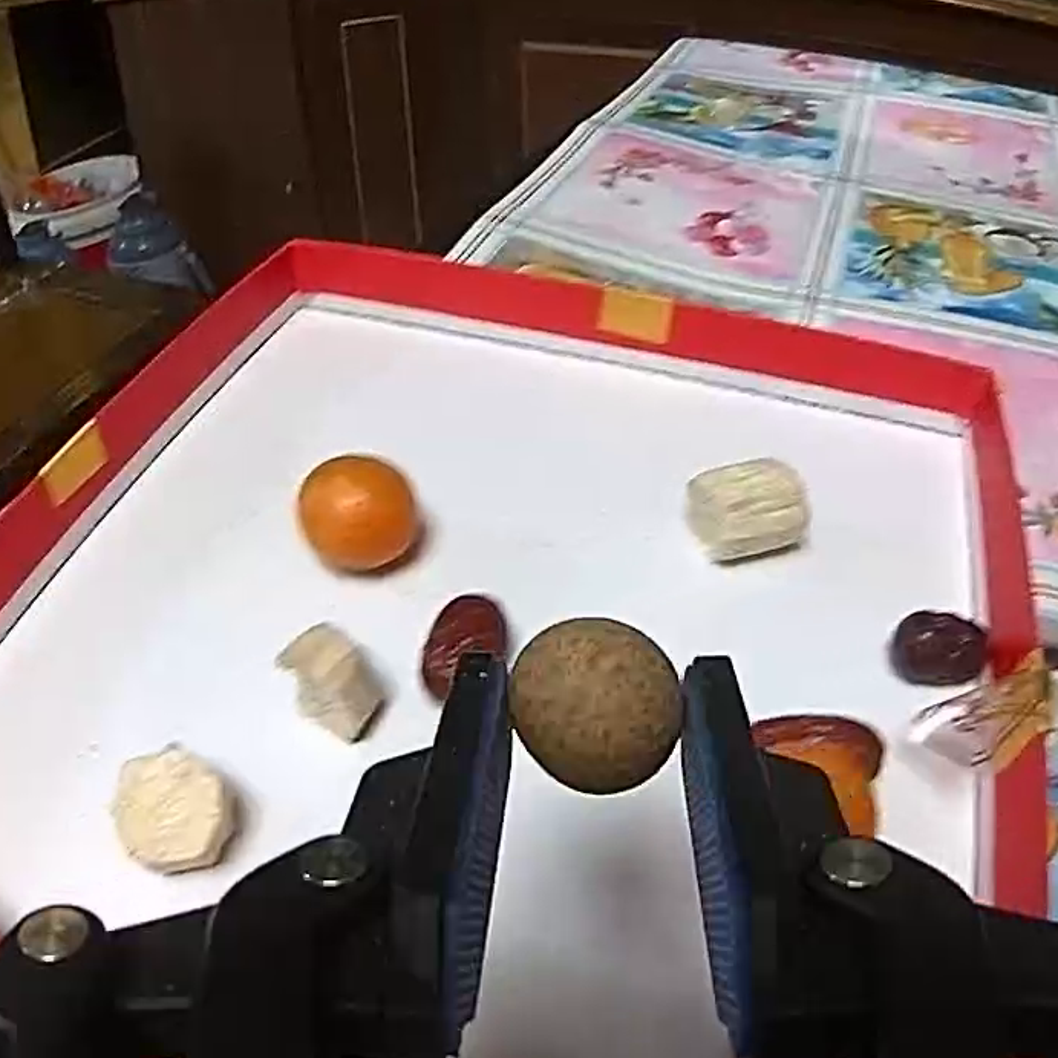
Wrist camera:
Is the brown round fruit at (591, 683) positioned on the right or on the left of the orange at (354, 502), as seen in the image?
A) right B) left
A
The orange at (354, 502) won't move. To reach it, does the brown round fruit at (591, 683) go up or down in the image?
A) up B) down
A
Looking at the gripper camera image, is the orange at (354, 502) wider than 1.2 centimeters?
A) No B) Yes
B
